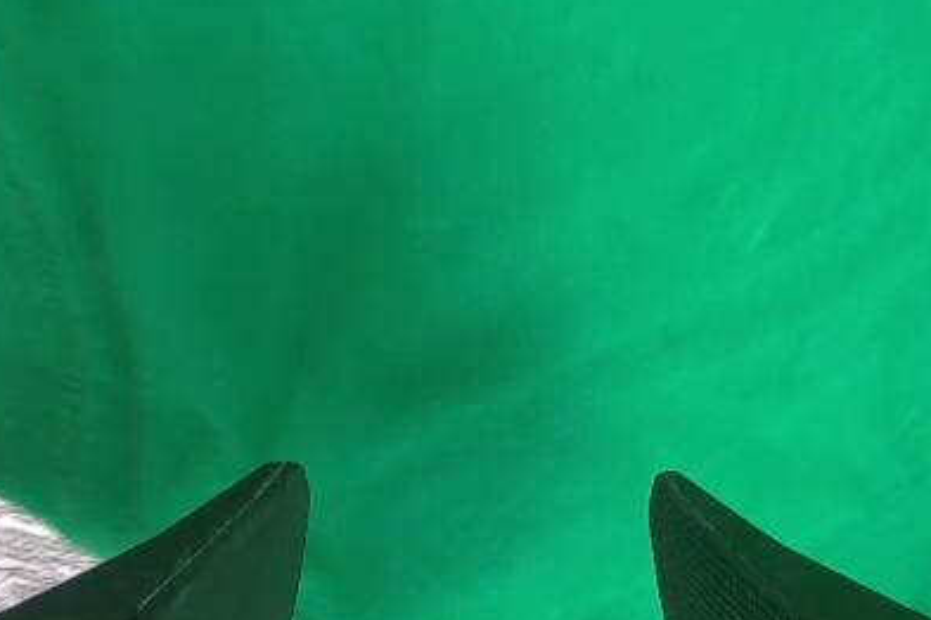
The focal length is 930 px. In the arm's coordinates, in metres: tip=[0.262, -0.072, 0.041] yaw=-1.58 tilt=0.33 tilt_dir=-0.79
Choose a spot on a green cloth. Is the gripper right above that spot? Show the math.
Green cloth: pixel (484, 159)
Spot straight below the gripper: (438, 390)
Error right in the image ≈ 0.009 m
Error up in the image ≈ 0.044 m
Image right, in the arm's axes = (cos(yaw), sin(yaw)) = (cos(-1.58), sin(-1.58)) = (-0.009, -1.000)
Image up, in the arm's axes = (-sin(yaw), cos(yaw)) = (1.000, -0.009)
Move = error right · image right + error up · image up = 0.009 · (-0.009, -1.000) + 0.044 · (1.000, -0.009) = (0.044, -0.009) m
New position = tip + move = (0.262, -0.072) + (0.044, -0.009) = (0.306, -0.081) m
Length of the move = √(0.044² + (-0.009)²) = 0.045 m
Lined up (within 0.02 m)? 0.045 ≥ 0.02, so no
